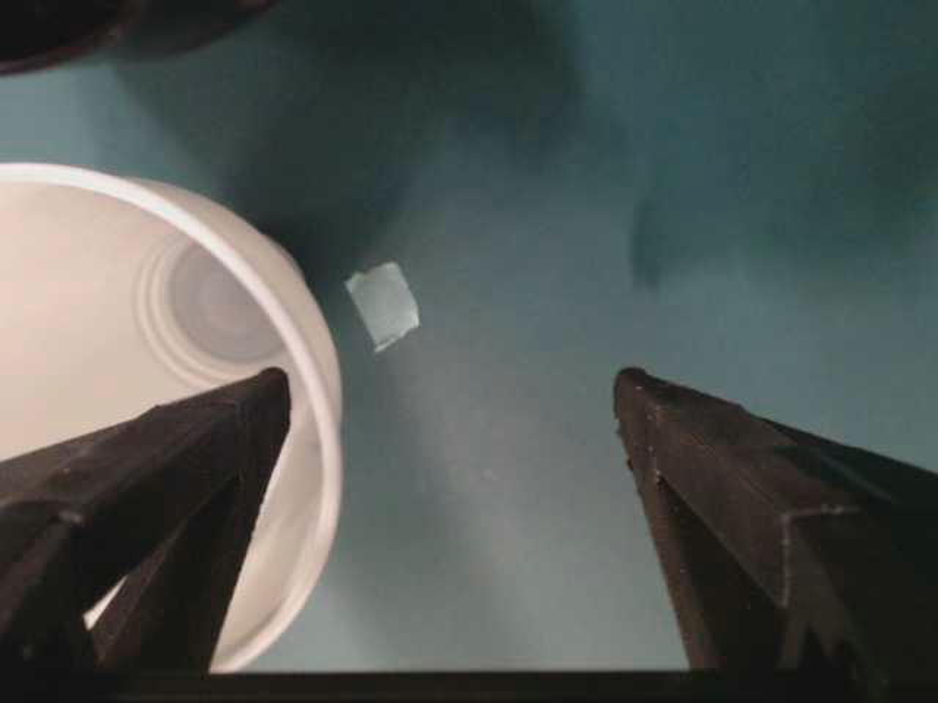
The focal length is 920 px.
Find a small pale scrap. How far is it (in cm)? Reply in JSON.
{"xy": [383, 306], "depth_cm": 19.2}
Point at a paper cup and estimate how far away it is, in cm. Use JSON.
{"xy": [88, 381], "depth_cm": 17.7}
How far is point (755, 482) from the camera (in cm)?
7.7
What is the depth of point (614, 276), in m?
0.186
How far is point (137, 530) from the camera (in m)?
0.076
